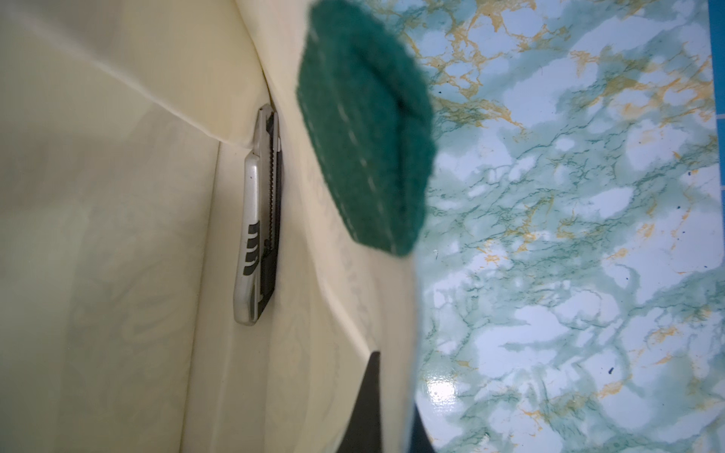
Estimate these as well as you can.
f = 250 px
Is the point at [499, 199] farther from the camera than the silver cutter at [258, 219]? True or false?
true
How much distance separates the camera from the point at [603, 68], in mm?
237
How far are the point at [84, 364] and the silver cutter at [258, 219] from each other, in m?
0.139
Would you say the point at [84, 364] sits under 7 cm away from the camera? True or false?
false
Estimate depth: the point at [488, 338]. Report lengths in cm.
23.6
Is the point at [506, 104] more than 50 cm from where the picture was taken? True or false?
false
